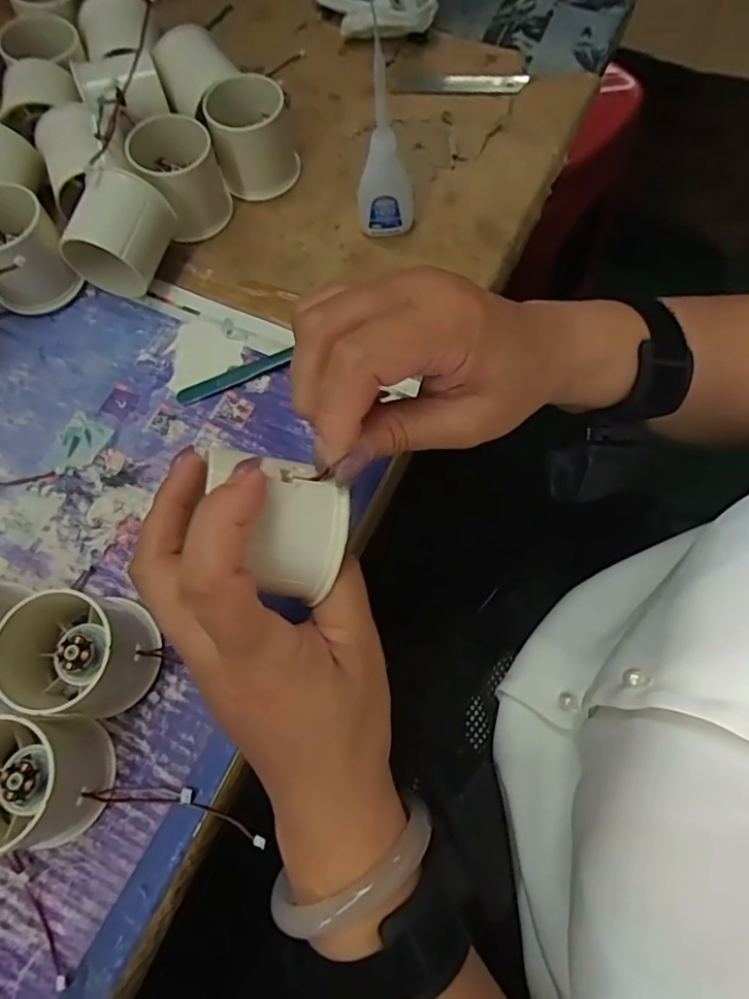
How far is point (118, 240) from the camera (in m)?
0.322
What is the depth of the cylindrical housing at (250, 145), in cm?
38.3
